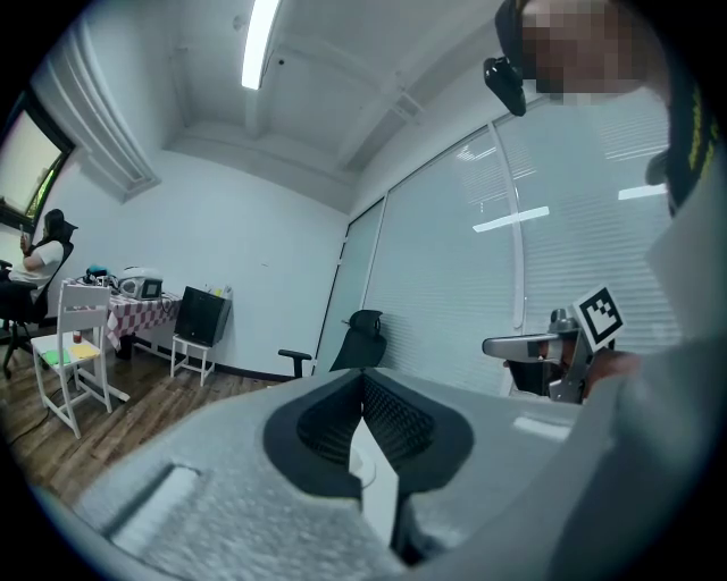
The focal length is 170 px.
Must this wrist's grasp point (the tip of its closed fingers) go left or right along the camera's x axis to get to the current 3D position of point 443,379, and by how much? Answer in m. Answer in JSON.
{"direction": "right", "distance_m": 0.353}

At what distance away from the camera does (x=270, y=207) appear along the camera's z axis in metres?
1.992

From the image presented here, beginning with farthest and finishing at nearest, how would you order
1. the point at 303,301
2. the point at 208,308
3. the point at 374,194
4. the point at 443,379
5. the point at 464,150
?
1. the point at 303,301
2. the point at 374,194
3. the point at 208,308
4. the point at 464,150
5. the point at 443,379

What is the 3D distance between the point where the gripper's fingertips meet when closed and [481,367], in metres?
0.678

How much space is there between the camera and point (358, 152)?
2406 millimetres

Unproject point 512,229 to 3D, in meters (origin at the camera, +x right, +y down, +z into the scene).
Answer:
(0.617, -0.231, 0.552)

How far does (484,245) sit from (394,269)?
63.5 centimetres

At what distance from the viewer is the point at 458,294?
0.737 metres

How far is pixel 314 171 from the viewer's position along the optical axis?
2360 mm

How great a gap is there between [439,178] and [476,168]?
304 millimetres

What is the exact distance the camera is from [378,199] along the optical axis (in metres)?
1.782

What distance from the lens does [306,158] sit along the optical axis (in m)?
2.301

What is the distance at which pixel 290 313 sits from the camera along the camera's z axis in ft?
6.786

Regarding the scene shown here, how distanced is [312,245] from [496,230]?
2090 millimetres

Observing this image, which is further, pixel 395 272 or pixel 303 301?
pixel 303 301

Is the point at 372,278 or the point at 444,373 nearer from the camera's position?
the point at 444,373

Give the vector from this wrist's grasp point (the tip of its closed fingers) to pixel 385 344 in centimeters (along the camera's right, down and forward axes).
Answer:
(11.5, 26.2, 77.6)

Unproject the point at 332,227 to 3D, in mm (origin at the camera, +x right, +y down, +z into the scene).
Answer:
(-444, -853, 2401)

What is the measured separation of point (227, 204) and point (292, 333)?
6.095ft

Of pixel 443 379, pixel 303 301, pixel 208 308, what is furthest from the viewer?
pixel 303 301

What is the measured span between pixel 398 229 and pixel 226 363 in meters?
2.392

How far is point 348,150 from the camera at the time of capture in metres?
2.222

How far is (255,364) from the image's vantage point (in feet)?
5.924

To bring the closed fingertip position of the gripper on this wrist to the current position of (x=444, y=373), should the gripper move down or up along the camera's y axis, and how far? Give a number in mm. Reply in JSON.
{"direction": "down", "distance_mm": 343}

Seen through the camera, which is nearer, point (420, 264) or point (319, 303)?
point (420, 264)

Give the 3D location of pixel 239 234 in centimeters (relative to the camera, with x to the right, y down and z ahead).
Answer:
(-151.9, -63.5, 179.3)

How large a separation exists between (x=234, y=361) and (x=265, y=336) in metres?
0.501
